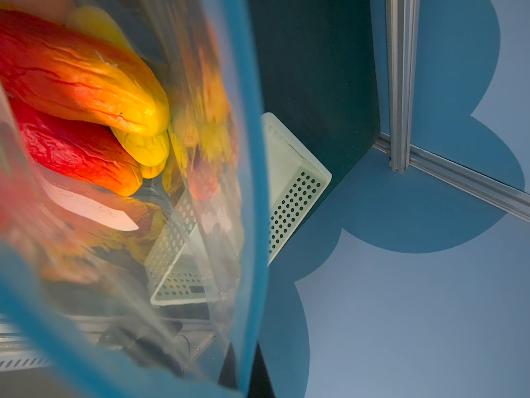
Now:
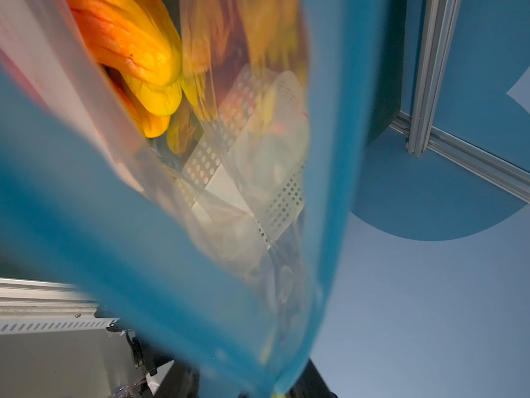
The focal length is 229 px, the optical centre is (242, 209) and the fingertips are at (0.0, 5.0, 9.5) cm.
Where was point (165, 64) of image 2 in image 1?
[152, 116]
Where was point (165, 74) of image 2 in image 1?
[153, 125]
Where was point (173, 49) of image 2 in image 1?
[158, 103]
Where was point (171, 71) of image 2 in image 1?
[159, 121]
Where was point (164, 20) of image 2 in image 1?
[148, 81]
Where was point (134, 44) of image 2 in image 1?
[122, 103]
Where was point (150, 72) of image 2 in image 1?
[139, 125]
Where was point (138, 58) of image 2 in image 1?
[127, 114]
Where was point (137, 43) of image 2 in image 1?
[124, 102]
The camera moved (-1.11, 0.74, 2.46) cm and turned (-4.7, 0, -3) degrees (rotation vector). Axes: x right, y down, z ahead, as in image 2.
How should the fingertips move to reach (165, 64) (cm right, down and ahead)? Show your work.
In image 1: (152, 116)
Lens distortion: small, but non-square pixels can throw off triangulation
Depth by eye ≈ 13.2 cm
Right of the camera ≈ -4.5 cm
Down from the camera ≈ -7.9 cm
Offset = (right, down, depth) − fingertips = (-4.5, -7.9, 13.2) − (0.0, 5.0, 9.5) = (-4.5, -12.9, 3.7) cm
Between the fingers? no
